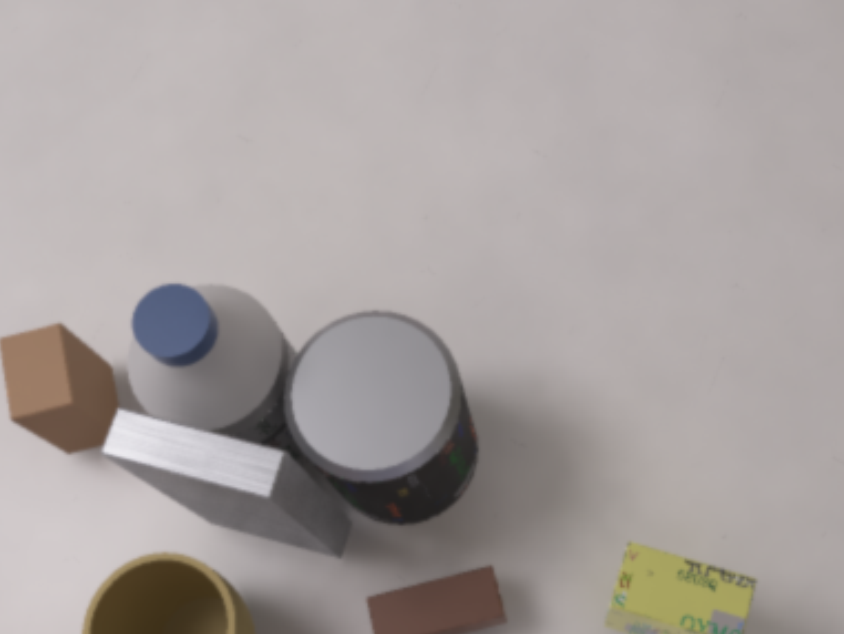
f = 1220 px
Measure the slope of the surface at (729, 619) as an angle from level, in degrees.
0
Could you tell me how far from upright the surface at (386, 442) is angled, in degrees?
90
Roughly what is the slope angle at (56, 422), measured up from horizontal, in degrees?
90
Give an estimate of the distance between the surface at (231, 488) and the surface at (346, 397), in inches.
3
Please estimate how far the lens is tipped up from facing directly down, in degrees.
21
